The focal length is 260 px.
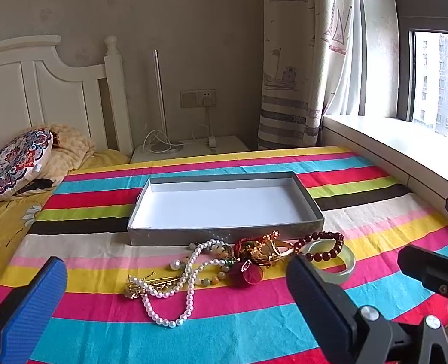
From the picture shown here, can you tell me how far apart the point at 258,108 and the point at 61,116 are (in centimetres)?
99.6

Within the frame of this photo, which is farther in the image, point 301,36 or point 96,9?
point 96,9

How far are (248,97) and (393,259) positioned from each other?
111.1cm

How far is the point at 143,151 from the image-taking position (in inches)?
47.01

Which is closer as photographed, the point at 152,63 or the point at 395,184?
the point at 395,184

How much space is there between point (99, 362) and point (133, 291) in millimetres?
96

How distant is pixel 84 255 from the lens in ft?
1.119

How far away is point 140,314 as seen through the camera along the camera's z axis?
26.2cm

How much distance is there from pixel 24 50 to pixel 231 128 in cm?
114.0

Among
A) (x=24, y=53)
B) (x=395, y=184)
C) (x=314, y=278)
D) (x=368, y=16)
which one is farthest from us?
(x=24, y=53)

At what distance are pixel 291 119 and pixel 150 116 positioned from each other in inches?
26.20

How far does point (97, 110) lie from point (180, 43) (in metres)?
0.509

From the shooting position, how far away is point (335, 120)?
2.642ft

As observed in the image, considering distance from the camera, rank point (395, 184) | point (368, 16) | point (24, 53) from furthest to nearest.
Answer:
point (24, 53), point (368, 16), point (395, 184)

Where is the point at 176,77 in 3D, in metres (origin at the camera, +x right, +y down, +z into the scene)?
(-0.213, -0.501, 1.177)

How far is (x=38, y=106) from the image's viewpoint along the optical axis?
1.030 m

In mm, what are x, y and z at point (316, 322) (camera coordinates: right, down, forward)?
(36, 50, 82)

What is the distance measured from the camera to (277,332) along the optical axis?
0.805 ft

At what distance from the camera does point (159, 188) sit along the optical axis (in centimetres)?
51.0

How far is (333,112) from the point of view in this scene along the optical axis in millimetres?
861

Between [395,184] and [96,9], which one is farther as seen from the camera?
[96,9]

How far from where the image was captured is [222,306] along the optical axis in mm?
278

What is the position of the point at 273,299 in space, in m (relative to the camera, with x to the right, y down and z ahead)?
(0.062, 0.135, 0.287)
